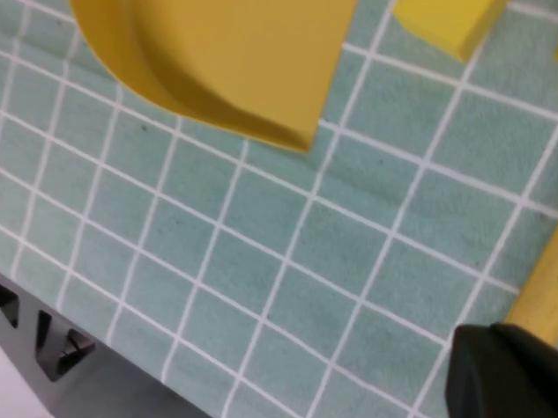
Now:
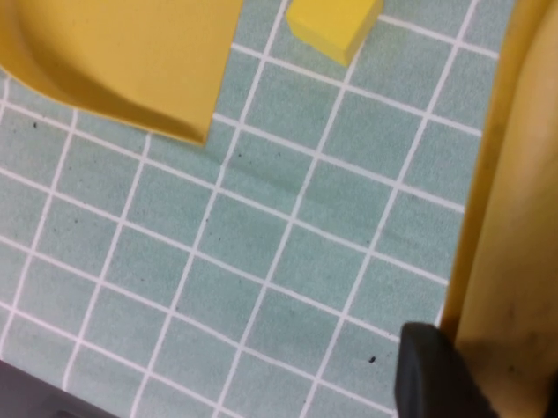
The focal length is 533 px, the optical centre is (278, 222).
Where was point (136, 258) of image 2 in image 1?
[231, 262]
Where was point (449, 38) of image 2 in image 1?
out of view
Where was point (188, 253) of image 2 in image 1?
[280, 262]
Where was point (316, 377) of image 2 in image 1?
[412, 408]
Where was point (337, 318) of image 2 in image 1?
[440, 346]
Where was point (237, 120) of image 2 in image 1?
[337, 123]
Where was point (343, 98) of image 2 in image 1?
[459, 98]
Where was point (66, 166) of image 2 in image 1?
[170, 168]
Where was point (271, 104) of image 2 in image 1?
[375, 106]
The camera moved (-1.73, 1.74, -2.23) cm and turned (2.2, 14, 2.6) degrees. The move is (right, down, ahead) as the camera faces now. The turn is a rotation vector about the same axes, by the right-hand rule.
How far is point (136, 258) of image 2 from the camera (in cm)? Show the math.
Match in image 1: (231, 262)
Lens distortion: small
Without the rotation = (231, 262) rotated by (-2.2, -14, -2.6) degrees = (96, 291)
Parallax in x = 96 - 136 = -40 px
Pixels from centre = 96 - 278 = -182 px
Depth = (focal length × move right - pixels from centre × move ahead) / parallax = (533 × (-1.73) - (-182) × (-2.23)) / (-40) = (-922.09 - 405.86) / (-40) = -1327.95 / (-40) = 33.2 cm
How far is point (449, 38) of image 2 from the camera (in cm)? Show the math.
Match in image 1: out of view, so can't triangulate
Depth ≈ 28.9 cm
